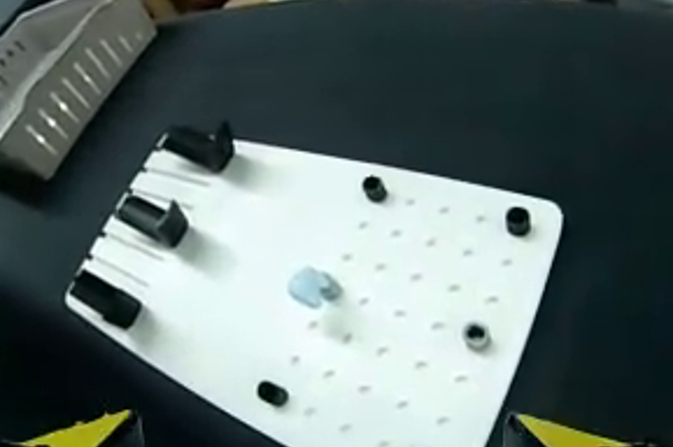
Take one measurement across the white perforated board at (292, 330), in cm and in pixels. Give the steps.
Physical size ≈ 15.8 cm
Edges: (252, 426), (365, 163)
Size in pixels = sqrt((365 - 252)^2 + (426 - 163)^2) = 286 px
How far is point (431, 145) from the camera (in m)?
0.283
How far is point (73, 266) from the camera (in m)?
0.358
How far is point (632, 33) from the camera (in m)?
0.268
